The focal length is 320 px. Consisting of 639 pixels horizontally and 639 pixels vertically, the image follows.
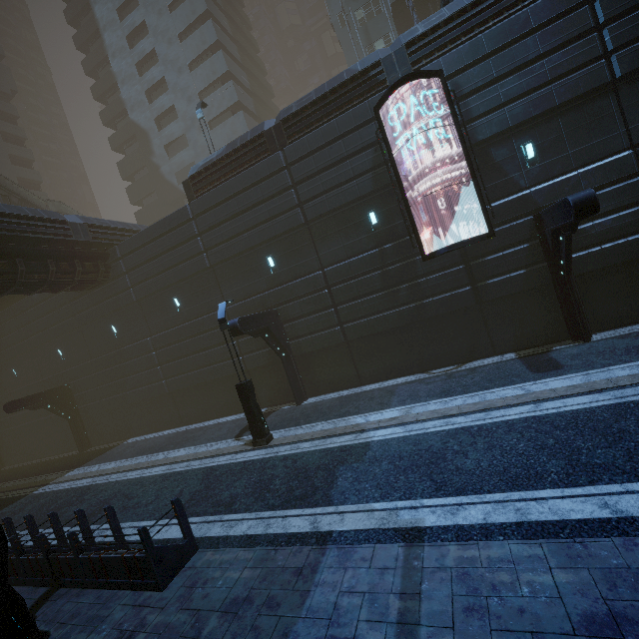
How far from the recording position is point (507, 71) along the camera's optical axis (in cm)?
1169

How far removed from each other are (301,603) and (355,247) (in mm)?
12621

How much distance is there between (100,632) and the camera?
566cm

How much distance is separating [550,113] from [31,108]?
90694mm

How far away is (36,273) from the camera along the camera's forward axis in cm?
1631

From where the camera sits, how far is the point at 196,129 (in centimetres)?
3269

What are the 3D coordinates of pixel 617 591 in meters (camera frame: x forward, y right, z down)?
(3.67, 3.43, 3.13)

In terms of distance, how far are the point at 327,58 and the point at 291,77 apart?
8.27m

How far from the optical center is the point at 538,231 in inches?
471

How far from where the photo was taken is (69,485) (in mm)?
15422

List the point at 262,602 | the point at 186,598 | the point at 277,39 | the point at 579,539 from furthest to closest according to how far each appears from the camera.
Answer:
the point at 277,39 → the point at 186,598 → the point at 262,602 → the point at 579,539

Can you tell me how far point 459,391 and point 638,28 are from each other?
13130mm

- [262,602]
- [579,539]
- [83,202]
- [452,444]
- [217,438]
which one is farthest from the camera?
[83,202]

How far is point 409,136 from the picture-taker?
1309 cm

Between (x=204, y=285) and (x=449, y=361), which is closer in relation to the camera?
(x=449, y=361)

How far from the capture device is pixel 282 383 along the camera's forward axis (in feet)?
56.2

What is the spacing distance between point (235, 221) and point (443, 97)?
1065 centimetres

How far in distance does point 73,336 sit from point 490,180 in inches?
1055

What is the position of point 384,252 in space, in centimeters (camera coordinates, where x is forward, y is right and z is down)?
(1409, 288, -297)

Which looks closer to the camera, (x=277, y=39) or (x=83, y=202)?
(x=277, y=39)

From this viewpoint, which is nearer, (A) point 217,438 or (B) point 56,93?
(A) point 217,438

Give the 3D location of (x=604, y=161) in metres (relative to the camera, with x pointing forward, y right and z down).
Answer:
(11.14, 9.94, -5.52)

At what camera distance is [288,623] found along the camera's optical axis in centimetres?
464
